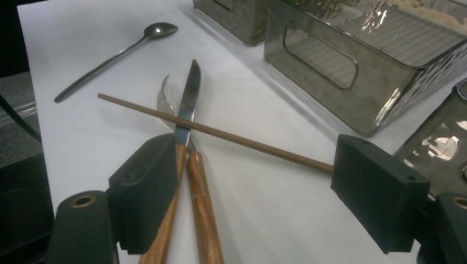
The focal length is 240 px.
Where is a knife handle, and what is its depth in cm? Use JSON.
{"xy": [209, 250], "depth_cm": 14.2}
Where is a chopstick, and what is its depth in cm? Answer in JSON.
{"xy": [308, 162], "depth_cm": 19.4}
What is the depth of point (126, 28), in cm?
33.4
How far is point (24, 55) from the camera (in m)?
1.081
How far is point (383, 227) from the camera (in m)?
0.072
